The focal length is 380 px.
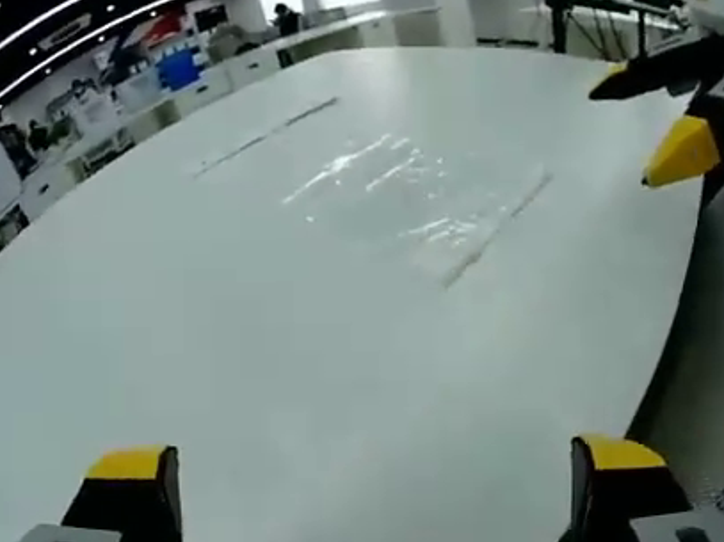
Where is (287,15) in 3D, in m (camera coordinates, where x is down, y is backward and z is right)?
(-3.134, -3.781, -0.929)

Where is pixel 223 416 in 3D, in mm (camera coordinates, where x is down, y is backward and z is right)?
(85, -199, -82)

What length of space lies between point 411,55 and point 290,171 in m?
0.648

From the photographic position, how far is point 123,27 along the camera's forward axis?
3.959 m

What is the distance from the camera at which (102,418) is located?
8.45 inches

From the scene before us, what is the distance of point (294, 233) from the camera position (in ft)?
1.070

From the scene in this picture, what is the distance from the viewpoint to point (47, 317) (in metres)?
0.350

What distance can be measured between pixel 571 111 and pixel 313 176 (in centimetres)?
34.3

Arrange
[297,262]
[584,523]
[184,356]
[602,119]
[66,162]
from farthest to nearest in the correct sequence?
1. [66,162]
2. [602,119]
3. [297,262]
4. [184,356]
5. [584,523]

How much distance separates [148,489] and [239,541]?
10.4 cm

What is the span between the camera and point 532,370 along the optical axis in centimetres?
17.5

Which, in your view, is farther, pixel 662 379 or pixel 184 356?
pixel 184 356

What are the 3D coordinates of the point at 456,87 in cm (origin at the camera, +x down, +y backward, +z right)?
(-30.1, -55.4, 15.3)

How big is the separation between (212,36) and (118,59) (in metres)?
2.206

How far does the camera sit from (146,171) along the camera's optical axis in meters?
0.669

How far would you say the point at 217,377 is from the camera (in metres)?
0.223

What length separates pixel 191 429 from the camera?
0.644ft

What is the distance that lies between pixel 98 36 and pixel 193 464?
20.769 feet

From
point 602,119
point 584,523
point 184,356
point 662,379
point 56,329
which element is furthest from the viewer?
point 602,119

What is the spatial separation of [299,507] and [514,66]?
76.3 centimetres

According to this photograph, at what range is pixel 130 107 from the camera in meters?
1.978

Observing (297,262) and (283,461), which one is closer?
(283,461)

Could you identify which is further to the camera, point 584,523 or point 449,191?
point 449,191
